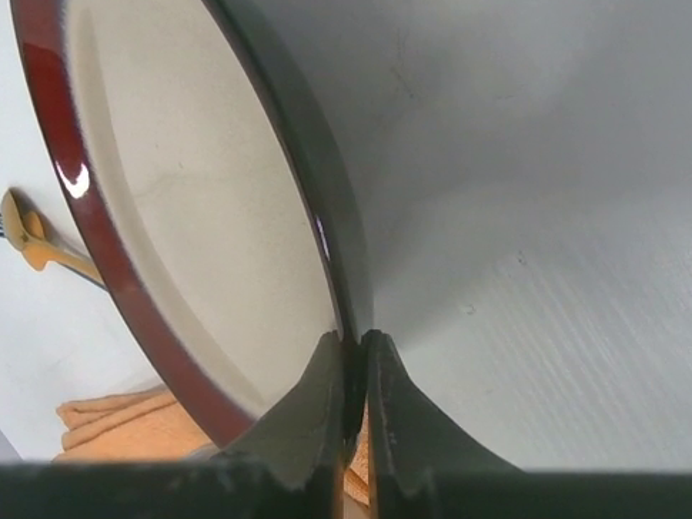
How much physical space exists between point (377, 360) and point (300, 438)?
0.035 m

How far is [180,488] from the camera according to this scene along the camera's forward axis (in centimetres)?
3.3

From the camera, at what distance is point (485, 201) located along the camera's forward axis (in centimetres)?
17.1

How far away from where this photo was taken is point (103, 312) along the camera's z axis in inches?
16.32

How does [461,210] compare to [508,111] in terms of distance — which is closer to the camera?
[508,111]

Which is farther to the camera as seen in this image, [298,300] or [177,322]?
[177,322]

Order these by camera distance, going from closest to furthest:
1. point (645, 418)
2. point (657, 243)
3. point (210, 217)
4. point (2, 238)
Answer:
point (657, 243) < point (645, 418) < point (210, 217) < point (2, 238)

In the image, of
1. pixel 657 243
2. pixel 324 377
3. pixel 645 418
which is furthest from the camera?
pixel 645 418

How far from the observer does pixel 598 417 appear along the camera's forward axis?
181 millimetres

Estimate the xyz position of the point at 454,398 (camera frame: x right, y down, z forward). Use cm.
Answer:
(4.4, 5.7, 22.5)

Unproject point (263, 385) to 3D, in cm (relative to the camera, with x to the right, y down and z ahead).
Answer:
(-3.3, 5.1, 22.4)

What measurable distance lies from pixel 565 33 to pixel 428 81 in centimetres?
4.1

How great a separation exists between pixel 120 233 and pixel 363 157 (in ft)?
0.410

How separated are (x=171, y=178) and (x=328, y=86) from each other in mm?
71

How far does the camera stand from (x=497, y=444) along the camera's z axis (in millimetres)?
219

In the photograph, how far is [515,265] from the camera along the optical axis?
0.576 ft

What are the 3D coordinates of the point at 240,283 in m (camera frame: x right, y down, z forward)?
(-0.040, 0.009, 0.211)

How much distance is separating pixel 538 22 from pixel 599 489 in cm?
13.4

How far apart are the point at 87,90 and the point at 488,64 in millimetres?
156

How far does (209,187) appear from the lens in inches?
7.82

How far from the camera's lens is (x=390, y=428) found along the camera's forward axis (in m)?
0.084

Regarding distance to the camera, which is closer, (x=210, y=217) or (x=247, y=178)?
(x=247, y=178)

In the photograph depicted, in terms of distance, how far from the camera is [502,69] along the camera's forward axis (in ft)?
0.489
